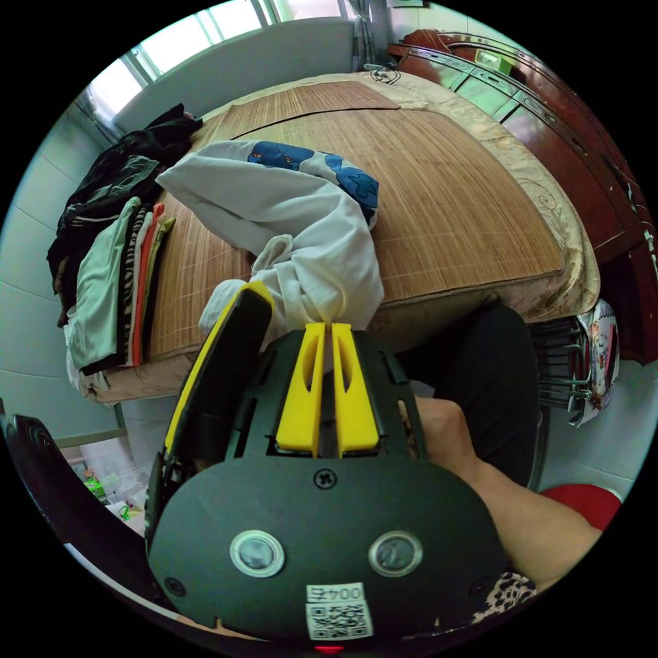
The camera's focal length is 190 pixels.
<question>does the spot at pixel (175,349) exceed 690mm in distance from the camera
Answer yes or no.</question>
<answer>no</answer>
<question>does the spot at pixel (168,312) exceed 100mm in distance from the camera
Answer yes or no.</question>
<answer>yes</answer>
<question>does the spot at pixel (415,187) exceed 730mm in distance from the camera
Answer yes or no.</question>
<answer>no</answer>
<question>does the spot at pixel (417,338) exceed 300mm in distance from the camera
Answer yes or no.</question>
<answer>yes</answer>
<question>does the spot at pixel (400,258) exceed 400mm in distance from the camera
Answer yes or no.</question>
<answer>no</answer>
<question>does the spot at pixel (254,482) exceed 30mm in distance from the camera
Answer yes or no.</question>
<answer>yes</answer>
